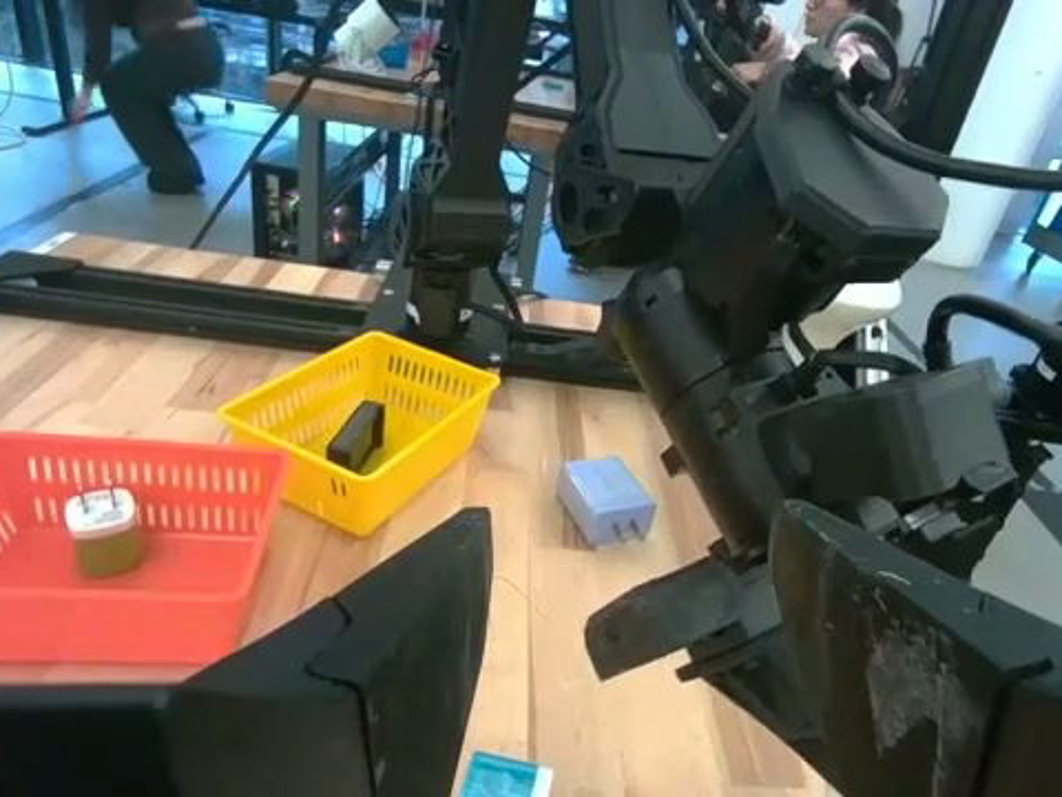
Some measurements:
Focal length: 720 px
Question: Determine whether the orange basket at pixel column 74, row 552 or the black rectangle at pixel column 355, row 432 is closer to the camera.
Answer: Pretty sure it's the orange basket.

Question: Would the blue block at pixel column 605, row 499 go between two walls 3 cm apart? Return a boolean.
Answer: false

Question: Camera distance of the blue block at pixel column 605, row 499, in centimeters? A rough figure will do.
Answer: Depth: 46 cm.

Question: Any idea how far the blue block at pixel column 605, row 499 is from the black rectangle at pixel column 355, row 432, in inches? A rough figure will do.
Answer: It's about 7 in.

